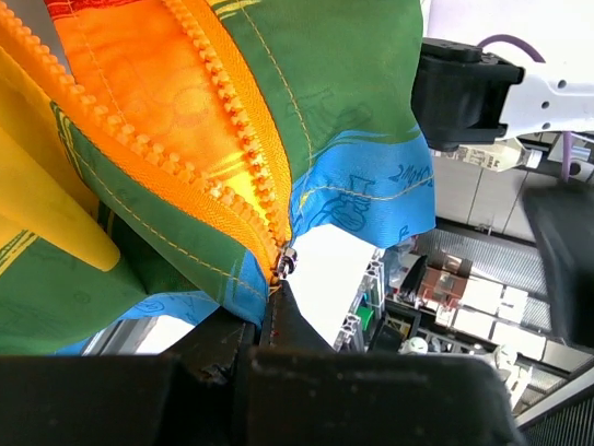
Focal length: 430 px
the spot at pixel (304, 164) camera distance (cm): 11.7
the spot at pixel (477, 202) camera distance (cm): 358.5
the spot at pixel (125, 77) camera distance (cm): 10.7
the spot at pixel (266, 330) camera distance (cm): 9.4
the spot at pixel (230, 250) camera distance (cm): 10.0
